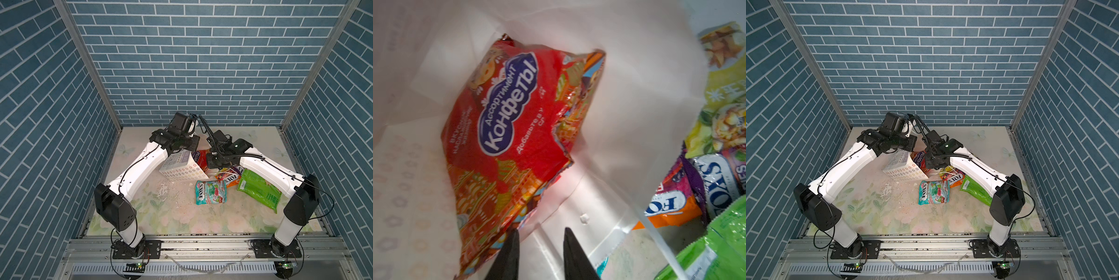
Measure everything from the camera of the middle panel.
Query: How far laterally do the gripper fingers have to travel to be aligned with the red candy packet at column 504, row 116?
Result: 3.4 cm to the left
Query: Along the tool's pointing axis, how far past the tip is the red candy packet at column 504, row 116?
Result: Approx. 10.3 cm
